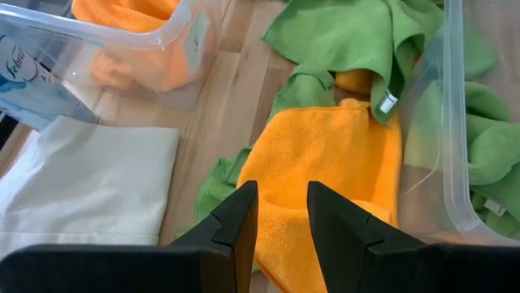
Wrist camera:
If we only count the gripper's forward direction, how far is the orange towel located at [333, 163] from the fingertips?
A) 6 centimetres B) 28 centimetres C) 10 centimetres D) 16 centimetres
D
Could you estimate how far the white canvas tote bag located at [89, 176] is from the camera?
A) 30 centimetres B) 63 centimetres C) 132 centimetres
A
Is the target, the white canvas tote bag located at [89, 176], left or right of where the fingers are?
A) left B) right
A
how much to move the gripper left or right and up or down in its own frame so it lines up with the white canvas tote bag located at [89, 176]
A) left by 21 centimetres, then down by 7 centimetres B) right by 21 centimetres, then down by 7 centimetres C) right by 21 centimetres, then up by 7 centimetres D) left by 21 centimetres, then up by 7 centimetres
A
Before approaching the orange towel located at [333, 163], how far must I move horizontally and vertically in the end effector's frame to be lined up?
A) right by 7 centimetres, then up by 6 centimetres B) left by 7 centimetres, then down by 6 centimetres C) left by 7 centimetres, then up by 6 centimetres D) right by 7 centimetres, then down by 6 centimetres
D
